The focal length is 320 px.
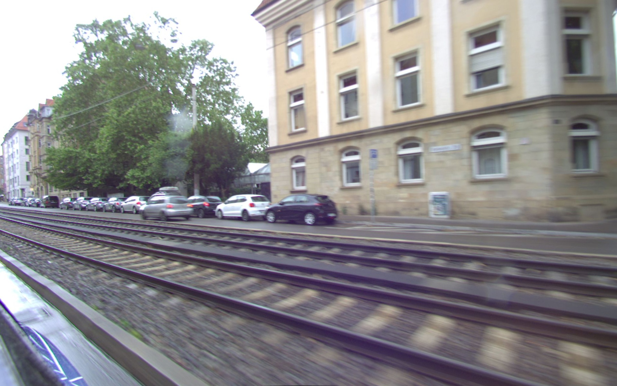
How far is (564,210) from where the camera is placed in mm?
12282

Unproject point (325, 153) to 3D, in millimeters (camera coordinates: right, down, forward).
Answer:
(1321, -2269, 19548)

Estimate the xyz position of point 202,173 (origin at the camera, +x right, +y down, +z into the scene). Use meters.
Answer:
(-8.58, -1.56, 27.27)

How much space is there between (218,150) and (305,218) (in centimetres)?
1412

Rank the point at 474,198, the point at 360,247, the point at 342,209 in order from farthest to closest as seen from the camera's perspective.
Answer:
the point at 342,209
the point at 474,198
the point at 360,247

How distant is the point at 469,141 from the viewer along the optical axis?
14.3m

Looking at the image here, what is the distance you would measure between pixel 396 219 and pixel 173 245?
35.5 ft

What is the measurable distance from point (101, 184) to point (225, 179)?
26.0 m

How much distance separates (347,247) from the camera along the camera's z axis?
360 inches

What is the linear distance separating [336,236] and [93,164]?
39792mm

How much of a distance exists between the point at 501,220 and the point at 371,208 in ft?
20.1

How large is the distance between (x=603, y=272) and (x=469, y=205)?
9151mm

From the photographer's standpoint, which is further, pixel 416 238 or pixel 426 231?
pixel 426 231

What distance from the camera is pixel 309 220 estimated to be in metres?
14.7

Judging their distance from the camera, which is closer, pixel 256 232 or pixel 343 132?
pixel 256 232

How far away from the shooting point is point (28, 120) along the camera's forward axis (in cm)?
7584

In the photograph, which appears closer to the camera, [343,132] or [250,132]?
[343,132]

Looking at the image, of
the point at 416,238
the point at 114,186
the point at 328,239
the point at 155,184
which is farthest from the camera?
the point at 114,186

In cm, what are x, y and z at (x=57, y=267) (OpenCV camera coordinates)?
(-584, 175, 761)

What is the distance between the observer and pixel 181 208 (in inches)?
682

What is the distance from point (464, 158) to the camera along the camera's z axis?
570 inches

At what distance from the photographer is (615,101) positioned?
12452 mm

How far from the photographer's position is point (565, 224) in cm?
1228
